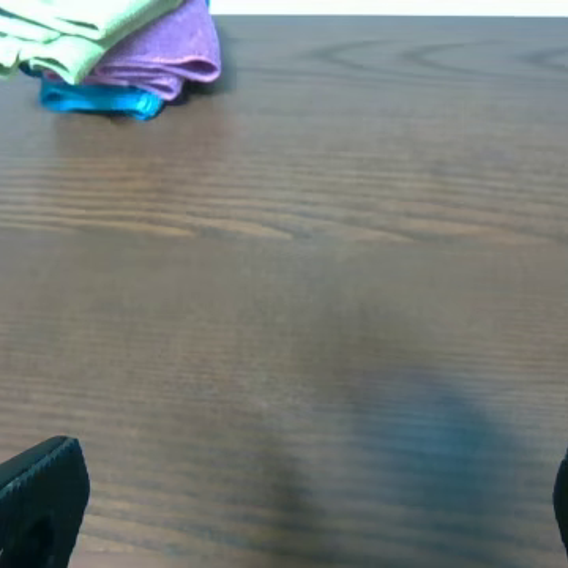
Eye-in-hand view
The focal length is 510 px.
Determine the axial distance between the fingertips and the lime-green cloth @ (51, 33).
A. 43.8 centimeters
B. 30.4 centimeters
B
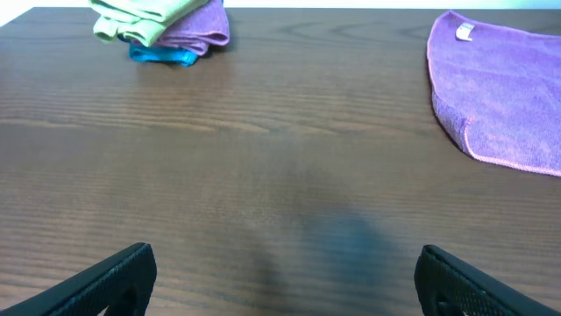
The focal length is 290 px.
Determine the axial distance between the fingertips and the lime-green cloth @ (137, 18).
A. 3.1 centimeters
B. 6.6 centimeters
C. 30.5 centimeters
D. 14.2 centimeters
C
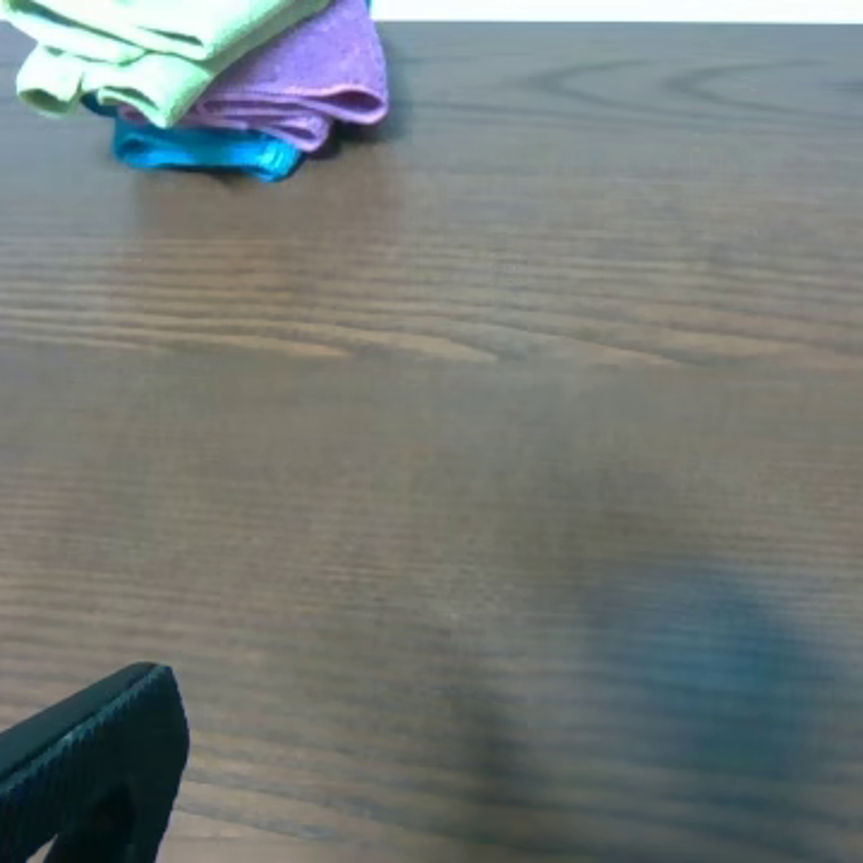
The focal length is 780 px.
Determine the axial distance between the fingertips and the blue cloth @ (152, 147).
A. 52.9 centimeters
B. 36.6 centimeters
B
